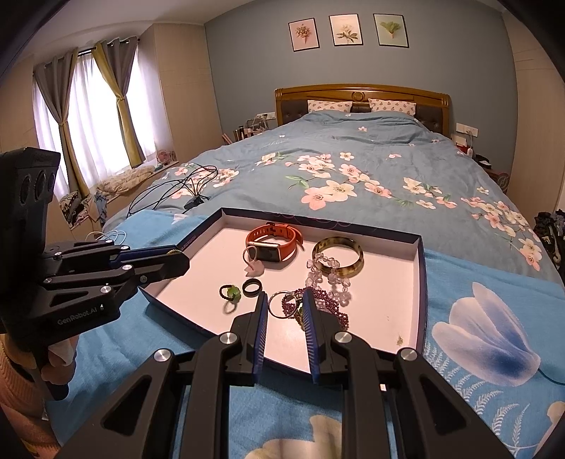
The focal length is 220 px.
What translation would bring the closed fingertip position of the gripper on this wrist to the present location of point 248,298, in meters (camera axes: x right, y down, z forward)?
(-0.039, 0.022, 0.098)

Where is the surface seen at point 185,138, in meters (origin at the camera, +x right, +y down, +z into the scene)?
(-1.174, -1.278, 2.190)

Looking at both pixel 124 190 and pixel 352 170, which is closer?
pixel 352 170

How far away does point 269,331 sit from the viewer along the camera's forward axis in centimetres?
19.4

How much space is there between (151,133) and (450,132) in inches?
129.95

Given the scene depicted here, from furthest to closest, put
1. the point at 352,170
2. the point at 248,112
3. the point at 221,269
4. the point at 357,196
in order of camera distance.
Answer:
1. the point at 248,112
2. the point at 352,170
3. the point at 357,196
4. the point at 221,269

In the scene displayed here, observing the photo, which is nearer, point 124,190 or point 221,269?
point 221,269

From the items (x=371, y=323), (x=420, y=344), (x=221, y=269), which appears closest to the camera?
(x=420, y=344)

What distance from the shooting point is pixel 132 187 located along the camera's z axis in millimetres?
1734

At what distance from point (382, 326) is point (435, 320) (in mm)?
60

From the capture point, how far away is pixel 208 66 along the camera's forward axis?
2005 millimetres

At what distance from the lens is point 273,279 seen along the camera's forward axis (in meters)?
0.245

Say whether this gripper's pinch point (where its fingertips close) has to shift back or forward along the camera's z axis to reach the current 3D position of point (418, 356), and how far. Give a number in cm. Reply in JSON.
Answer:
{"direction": "back", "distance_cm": 6.7}

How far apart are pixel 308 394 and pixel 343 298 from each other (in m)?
0.102

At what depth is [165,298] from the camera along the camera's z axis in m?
0.238

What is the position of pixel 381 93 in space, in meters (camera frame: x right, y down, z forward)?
(0.896, -1.393, 1.489)

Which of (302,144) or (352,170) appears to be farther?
(302,144)

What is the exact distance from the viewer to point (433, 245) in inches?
14.05

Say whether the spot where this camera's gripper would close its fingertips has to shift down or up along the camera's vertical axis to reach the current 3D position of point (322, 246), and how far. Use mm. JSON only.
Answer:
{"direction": "up", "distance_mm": 35}

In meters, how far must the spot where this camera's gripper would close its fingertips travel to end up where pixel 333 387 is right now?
0.085

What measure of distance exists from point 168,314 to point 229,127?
2.937 meters

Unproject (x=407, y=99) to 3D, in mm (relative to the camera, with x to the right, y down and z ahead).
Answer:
(1120, -1314, 1393)

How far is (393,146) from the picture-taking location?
1.032 metres

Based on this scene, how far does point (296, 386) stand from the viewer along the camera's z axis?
147mm

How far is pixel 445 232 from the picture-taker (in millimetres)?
390

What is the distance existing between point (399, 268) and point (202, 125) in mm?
2860

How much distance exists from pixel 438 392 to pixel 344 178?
0.623 meters
